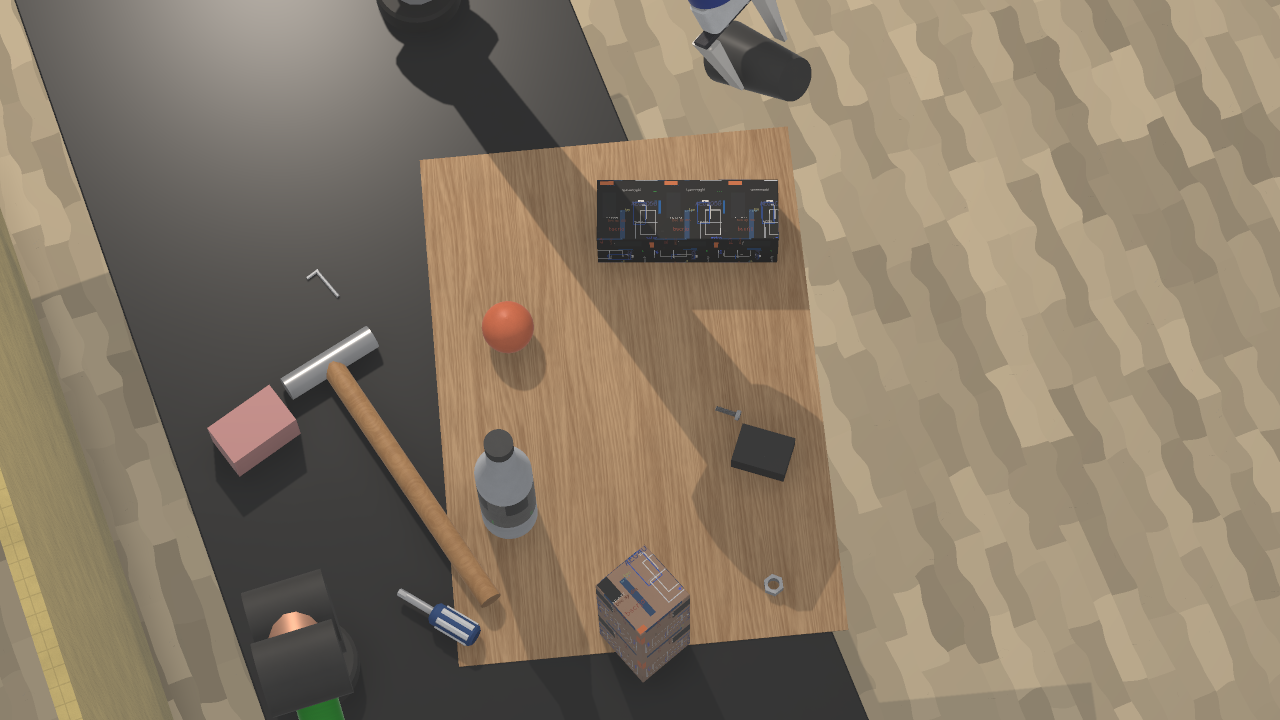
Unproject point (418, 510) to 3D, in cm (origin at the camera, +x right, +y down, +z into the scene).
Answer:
(-23.7, 16.1, 347.8)

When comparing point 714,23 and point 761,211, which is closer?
point 714,23

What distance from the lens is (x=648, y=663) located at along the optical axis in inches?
132.92

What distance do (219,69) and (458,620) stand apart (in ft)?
2.342

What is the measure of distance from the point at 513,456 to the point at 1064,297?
124.4cm

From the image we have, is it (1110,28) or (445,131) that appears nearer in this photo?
(445,131)

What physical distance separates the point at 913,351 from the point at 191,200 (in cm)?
110.4

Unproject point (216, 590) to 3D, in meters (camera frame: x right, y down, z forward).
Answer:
(-0.546, 0.297, 4.197)

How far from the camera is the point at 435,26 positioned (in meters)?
3.686

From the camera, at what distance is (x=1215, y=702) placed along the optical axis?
13.550 feet

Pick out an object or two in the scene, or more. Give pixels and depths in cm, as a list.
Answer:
- box (643,613): 326.3 cm

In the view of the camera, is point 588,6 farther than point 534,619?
Yes

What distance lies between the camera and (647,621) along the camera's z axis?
3.260 meters

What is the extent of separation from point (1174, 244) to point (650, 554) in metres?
1.322

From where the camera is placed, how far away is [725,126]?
14.484ft

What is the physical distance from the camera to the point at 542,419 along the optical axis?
3533 mm

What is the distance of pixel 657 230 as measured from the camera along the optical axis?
11.592 feet

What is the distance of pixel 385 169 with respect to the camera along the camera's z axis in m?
3.638
